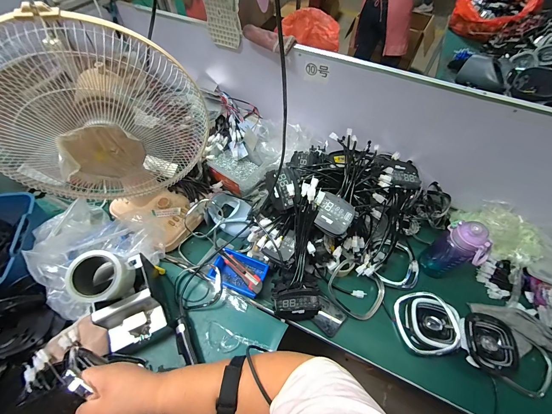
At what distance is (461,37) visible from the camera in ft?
5.39

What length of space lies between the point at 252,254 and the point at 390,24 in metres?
1.92

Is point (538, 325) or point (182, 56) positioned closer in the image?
point (538, 325)

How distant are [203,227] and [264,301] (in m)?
0.31

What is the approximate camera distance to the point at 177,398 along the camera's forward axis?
0.33 m

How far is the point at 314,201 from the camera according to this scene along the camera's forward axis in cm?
66.0

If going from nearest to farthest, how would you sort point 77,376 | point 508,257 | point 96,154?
point 77,376, point 96,154, point 508,257

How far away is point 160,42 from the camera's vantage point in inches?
32.59

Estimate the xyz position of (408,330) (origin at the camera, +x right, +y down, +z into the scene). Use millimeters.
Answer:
(347, 322, 677)

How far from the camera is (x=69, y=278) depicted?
0.52 m

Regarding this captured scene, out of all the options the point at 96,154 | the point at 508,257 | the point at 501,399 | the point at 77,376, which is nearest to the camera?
the point at 77,376

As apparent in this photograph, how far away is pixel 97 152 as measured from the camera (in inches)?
19.80

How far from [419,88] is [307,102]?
33.3 centimetres

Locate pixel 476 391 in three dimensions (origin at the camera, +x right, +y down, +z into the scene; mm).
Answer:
(488, 447, 627)

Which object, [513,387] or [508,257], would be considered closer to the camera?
[513,387]

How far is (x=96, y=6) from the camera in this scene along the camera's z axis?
79.8cm

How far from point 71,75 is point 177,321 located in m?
0.57

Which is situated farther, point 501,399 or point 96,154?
point 501,399

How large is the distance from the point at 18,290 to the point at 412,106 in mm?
1166

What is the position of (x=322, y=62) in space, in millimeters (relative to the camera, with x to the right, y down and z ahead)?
(135, -416, 742)

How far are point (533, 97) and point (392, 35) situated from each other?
1.38 meters

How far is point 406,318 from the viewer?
0.70 m

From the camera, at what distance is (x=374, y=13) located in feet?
5.89
